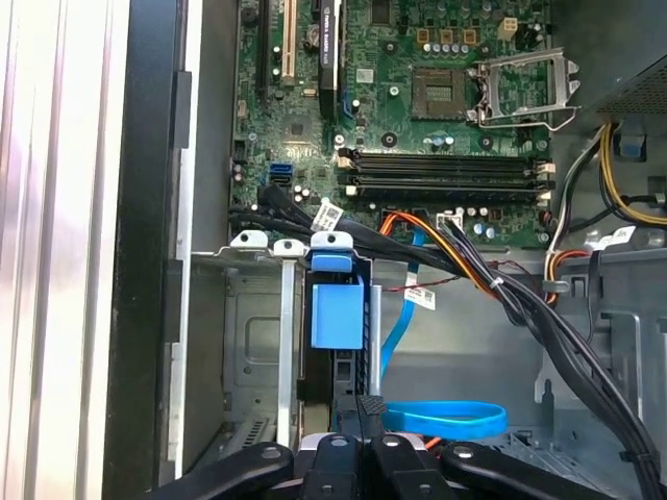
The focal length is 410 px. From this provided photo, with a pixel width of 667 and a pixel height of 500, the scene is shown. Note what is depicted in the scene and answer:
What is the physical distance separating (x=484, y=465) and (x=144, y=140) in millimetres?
157

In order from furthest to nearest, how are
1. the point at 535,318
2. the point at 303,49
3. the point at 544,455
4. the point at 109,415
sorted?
the point at 303,49 → the point at 544,455 → the point at 535,318 → the point at 109,415

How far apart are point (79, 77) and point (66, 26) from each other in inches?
1.86

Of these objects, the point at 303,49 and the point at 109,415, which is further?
the point at 303,49

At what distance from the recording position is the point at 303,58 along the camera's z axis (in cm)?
32.1

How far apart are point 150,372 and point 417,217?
0.200 m

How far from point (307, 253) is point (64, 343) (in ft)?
0.861

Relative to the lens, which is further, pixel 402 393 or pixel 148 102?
pixel 402 393

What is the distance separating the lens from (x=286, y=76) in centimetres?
30.8

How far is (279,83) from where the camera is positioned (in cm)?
32.0

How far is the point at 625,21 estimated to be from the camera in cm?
24.9

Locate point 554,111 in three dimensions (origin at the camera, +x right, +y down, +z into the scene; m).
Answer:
(0.164, -0.106, 0.301)

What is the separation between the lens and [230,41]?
1.012 ft

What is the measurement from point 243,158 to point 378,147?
0.339 ft

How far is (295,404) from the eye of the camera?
173 millimetres

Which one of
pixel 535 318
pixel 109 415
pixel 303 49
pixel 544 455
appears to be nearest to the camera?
pixel 109 415

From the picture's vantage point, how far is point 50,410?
12.62 inches

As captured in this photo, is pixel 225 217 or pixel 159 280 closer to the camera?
pixel 159 280

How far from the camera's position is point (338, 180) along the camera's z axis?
0.299 meters

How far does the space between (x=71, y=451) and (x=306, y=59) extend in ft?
1.172

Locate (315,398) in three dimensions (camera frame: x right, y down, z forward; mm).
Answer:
(-7, 60, 172)

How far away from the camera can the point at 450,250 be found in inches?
10.26

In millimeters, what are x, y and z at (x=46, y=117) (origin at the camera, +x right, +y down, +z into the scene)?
(-237, -115, 339)
